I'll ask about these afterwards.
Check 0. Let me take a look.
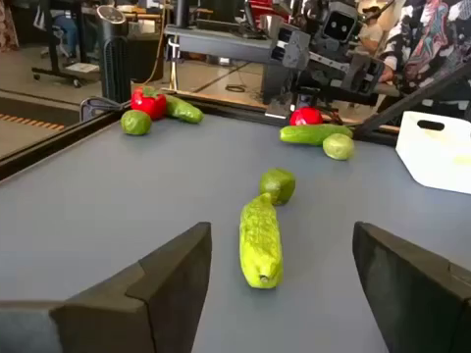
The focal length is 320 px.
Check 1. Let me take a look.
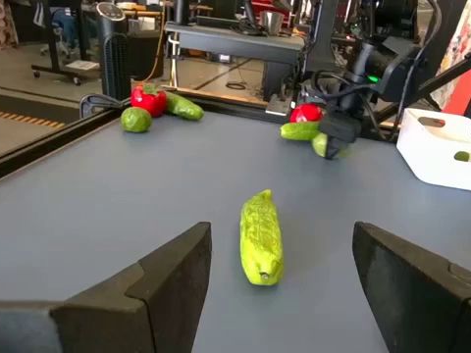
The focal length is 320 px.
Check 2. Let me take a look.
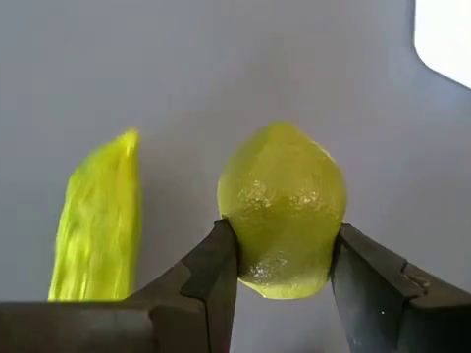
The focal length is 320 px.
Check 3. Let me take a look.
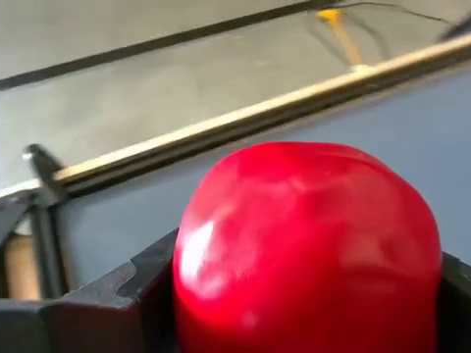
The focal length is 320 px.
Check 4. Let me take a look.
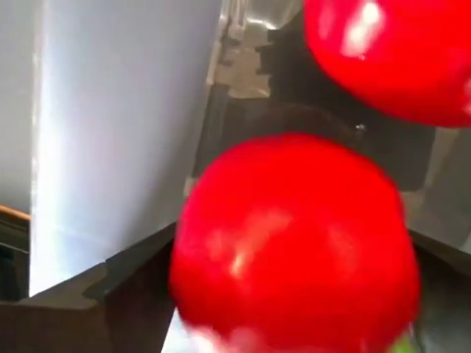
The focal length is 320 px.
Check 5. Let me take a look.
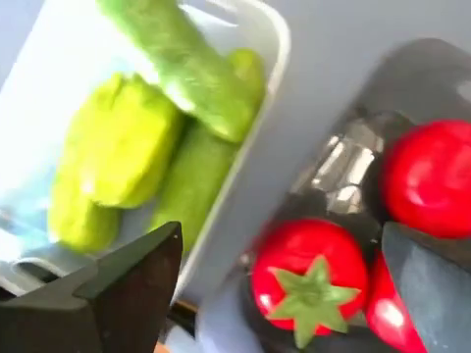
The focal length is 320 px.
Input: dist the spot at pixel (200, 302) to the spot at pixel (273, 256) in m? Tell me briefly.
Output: Straight line: 0.093 meters.
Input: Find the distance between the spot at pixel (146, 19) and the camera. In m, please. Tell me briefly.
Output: It's roughly 0.168 meters from the lens.
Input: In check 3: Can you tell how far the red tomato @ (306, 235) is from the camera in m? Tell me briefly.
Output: 0.058 meters.
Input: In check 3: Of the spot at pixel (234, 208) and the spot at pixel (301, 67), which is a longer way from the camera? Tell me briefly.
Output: The spot at pixel (301, 67) lies farther out.
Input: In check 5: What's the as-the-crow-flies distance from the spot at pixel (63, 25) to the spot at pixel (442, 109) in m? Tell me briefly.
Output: The distance is about 0.317 meters.
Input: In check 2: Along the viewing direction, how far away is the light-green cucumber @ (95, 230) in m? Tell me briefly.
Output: Its depth is about 0.170 meters.
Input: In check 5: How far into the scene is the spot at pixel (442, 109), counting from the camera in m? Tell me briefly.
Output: I'd say 0.219 meters.
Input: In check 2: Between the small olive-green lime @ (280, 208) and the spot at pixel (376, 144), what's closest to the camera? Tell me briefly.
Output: It's the small olive-green lime @ (280, 208).
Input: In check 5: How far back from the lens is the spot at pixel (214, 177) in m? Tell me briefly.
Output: 0.203 meters or so.
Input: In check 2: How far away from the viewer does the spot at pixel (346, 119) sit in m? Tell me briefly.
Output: Its depth is about 0.302 meters.
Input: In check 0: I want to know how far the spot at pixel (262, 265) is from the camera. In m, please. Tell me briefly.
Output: Close to 0.271 meters.
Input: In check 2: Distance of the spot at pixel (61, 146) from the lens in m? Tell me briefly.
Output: Roughly 0.209 meters.
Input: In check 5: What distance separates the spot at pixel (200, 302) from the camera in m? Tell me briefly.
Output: It's about 0.246 meters away.
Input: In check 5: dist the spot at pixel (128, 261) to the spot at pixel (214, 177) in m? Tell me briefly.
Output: I'd say 0.129 meters.
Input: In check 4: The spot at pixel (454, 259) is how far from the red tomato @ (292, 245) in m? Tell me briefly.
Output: Roughly 0.040 meters.
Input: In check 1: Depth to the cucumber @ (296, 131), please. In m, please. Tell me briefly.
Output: Around 0.623 meters.
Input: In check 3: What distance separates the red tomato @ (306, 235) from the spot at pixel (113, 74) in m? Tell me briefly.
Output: Best guess: 1.763 meters.
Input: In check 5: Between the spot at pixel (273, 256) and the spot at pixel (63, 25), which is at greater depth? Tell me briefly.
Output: My answer is the spot at pixel (63, 25).
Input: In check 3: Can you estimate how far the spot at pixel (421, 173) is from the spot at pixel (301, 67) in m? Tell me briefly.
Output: 1.360 meters
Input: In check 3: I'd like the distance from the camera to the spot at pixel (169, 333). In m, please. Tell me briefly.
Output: The camera is 0.077 meters from the spot at pixel (169, 333).
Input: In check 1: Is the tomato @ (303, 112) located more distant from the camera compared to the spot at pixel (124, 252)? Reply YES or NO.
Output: YES.
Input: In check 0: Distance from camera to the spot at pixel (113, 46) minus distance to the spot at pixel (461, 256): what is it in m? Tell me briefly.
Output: by 0.779 meters
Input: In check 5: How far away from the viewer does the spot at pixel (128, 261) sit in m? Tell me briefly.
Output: Roughly 0.076 meters.
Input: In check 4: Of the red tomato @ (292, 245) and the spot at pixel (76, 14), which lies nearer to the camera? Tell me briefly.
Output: Pretty sure it's the red tomato @ (292, 245).
